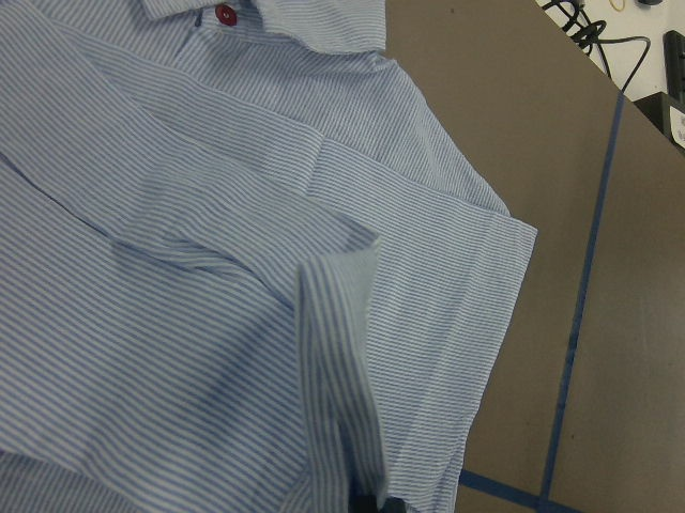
(1) depth from camera for point (502,482)
Report lengths in inches. Tell me briefly.
Solution: Estimated at 14.0 in.
(2) Compute the depth of point (465,348) in camera coordinates. Report lengths in inches. Tell me briefly.
Solution: Close to 13.5 in.
(3) Checking: how far is point (465,348) from point (165,410)? Report lengths in inches. Tell me briefly.
Solution: Just about 7.9 in.
(4) How much more distant than point (165,410) is point (526,200)? Report lengths in inches. Answer in a sentence.
Solution: My estimate is 6.8 in.
(5) How far does the camera sit from point (607,207)? Report lengths in inches. Answer in a sentence.
Solution: The depth is 18.5 in.
(6) quick q: point (365,297) under 3 in from the cam?
Solution: no
(7) is the camera less than 4.9 in away from point (230,70)
Solution: no
